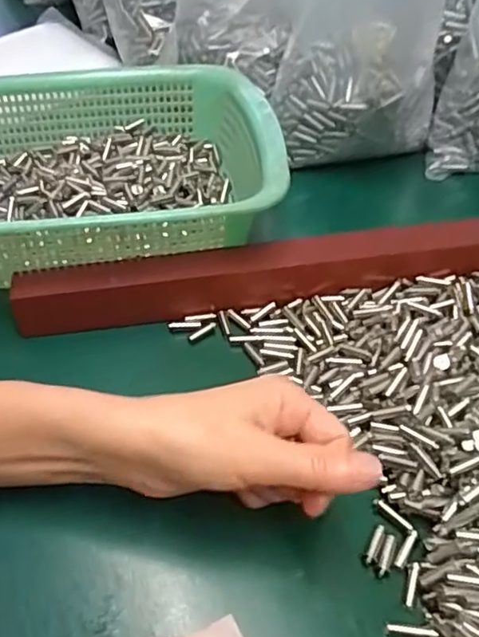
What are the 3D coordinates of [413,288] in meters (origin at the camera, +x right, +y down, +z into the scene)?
(0.111, -0.020, 0.407)

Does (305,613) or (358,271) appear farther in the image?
(358,271)

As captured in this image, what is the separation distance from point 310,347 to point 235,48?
0.295m

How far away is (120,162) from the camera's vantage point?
455mm

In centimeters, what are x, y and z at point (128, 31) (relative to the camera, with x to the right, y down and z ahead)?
(-12.4, -31.0, 61.7)

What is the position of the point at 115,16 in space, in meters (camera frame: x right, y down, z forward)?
(-0.138, -0.329, 0.620)

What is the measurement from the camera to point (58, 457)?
0.269m

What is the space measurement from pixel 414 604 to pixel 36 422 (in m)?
0.194

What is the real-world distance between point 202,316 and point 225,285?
26 mm

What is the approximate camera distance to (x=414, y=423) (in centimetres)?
32.3

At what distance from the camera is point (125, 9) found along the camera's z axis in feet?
1.985

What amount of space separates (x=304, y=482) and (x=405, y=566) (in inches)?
3.03

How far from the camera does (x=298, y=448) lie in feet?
0.849

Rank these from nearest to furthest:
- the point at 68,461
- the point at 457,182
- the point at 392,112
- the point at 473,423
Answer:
the point at 68,461, the point at 473,423, the point at 392,112, the point at 457,182

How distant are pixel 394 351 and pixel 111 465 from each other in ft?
0.615

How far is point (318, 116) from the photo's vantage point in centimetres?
48.3

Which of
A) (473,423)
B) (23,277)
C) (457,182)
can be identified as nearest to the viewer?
(473,423)

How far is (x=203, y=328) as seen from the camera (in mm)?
386

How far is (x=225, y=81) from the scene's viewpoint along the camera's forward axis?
1.635 ft

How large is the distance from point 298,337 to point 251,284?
49 mm

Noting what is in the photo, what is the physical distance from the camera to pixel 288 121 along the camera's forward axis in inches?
19.66

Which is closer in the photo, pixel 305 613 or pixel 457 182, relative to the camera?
pixel 305 613

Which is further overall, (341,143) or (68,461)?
(341,143)
